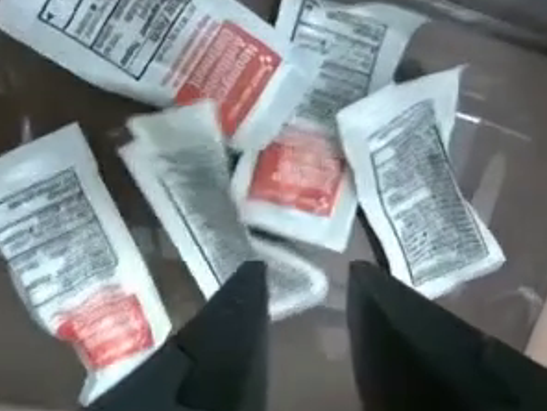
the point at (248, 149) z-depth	5.4 inches
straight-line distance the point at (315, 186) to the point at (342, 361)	2.2 inches
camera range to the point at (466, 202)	6.4 inches
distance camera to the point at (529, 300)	7.3 inches
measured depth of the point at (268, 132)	5.4 inches
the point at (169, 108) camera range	5.1 inches
